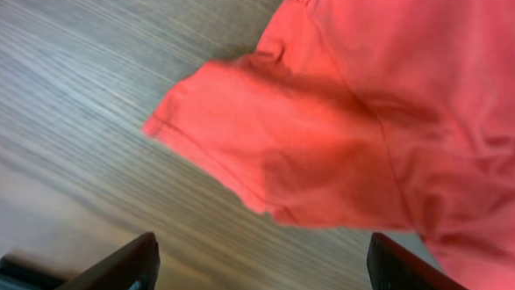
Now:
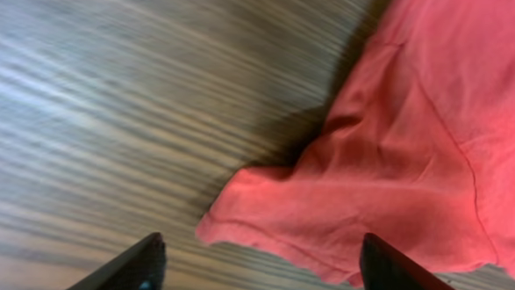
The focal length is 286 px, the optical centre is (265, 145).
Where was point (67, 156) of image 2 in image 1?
[153, 167]
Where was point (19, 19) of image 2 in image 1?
[147, 97]
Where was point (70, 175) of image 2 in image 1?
[153, 177]
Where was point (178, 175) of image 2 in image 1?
[213, 186]
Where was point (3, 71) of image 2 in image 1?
[134, 120]
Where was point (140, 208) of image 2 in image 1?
[188, 204]
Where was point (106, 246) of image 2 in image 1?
[163, 225]
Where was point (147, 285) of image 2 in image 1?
on the gripper
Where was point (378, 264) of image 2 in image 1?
on the gripper
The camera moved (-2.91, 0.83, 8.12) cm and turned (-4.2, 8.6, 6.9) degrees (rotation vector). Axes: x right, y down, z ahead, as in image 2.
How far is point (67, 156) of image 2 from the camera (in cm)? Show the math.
Match in image 1: (153, 167)
Lens distortion: small
With the camera's turn undone = (153, 167) rotated by (4.2, -8.6, -6.9) degrees = (103, 164)
Disparity in x = 103 - 67 = 36 px
Pixels from centre = 103 - 265 = -162 px
Depth = (focal length * move right - pixels from centre * move ahead) / disparity = (286 * (-2.91) - (-162) * 8.12) / 36 = (-832.26 - (-1315.44)) / 36 = 483.18 / 36 = 13.4 cm
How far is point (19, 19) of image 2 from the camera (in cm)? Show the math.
Match in image 1: (147, 97)
Lens distortion: small
With the camera's turn undone = (147, 97) rotated by (4.2, -8.6, -6.9) degrees = (84, 89)
Disparity in y = 89 - 19 = 70 px
Pixels from centre = 89 - 145 = -56 px
Depth = (focal length * move down - pixels from centre * move ahead) / disparity = (286 * 0.83 - (-56) * 8.12) / 70 = (237.38 - (-454.72)) / 70 = 692.1 / 70 = 9.9 cm
